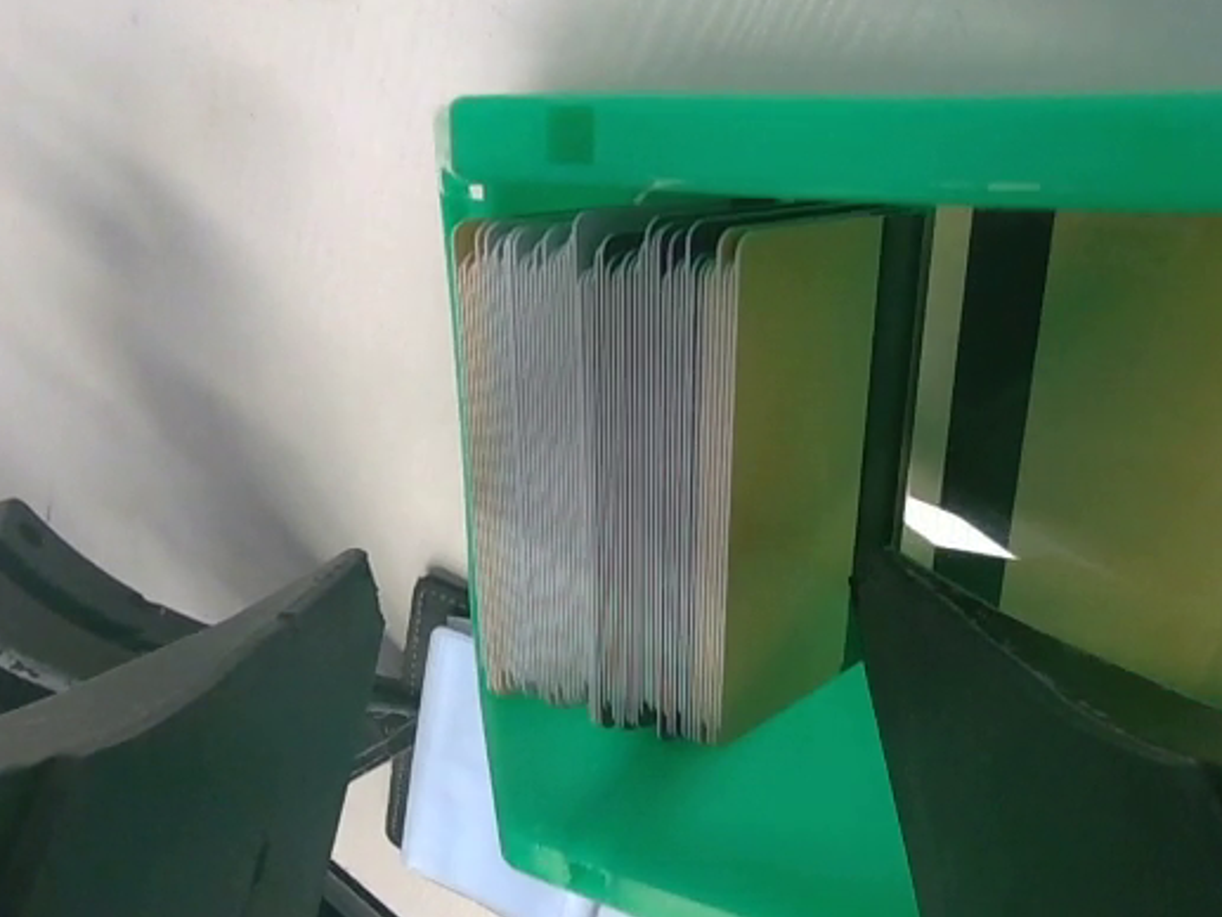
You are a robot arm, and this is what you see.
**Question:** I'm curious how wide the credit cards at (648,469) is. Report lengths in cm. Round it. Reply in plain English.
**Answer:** The span of the credit cards at (648,469) from edge to edge is 7 cm.

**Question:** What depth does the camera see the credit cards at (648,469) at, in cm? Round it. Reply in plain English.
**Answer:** From the lens, the credit cards at (648,469) is about 14 cm away.

